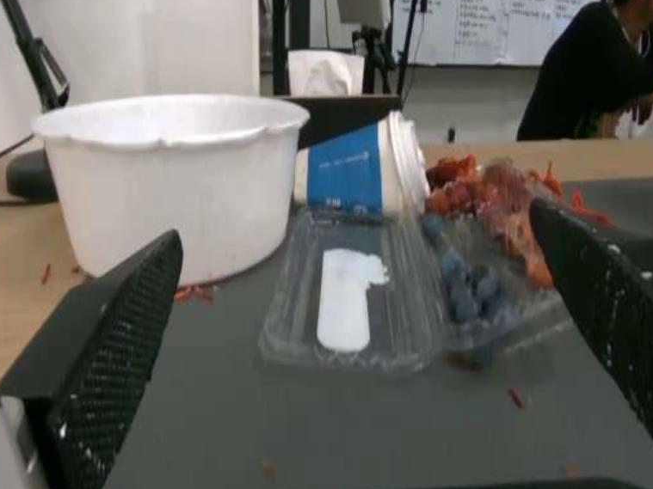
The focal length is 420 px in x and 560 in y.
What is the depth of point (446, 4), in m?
2.59
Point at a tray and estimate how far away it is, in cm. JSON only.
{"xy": [352, 300], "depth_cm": 30.7}
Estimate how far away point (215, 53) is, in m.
0.67
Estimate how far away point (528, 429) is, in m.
0.21
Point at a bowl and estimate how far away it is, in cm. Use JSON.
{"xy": [163, 170], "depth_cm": 28.0}
